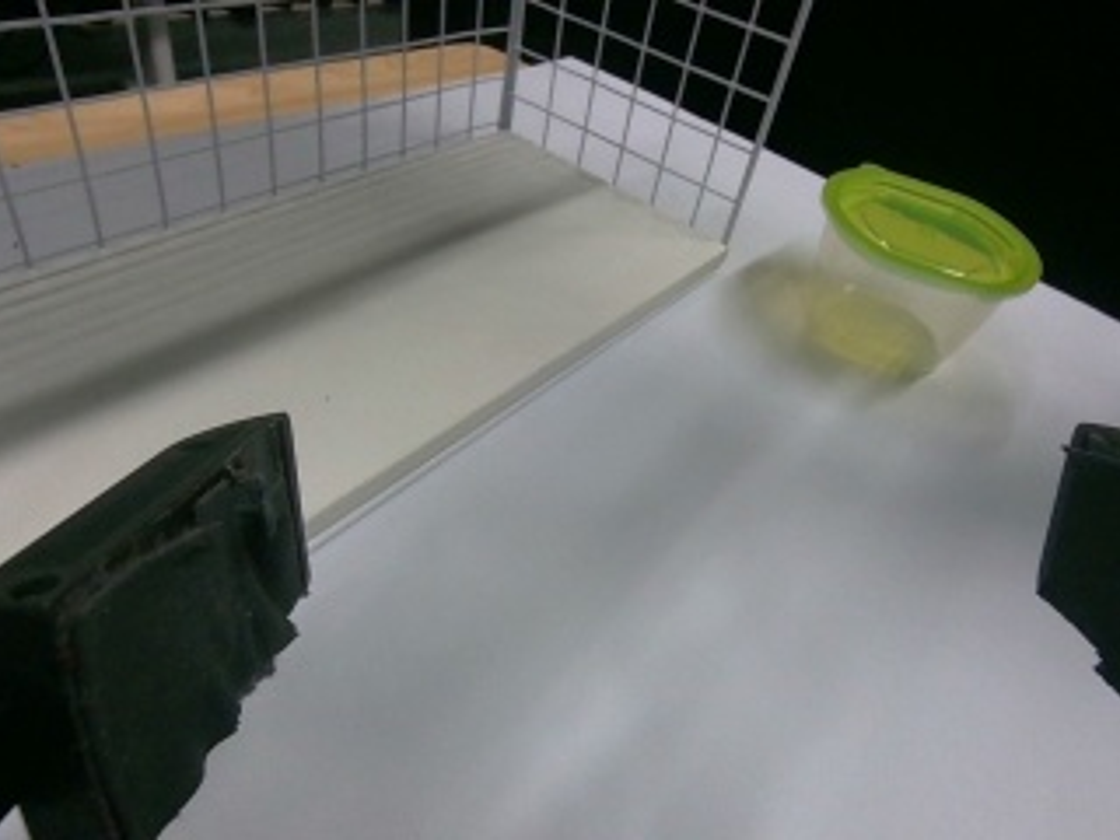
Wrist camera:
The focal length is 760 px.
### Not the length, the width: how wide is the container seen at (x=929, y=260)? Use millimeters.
Just about 79 millimeters.

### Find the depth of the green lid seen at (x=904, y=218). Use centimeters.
Depth: 36.2 centimeters.

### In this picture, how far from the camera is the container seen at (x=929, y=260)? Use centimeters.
I'd say 32.4 centimeters.

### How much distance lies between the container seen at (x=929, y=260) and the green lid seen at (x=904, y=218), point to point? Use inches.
That's roughly 1.9 inches.

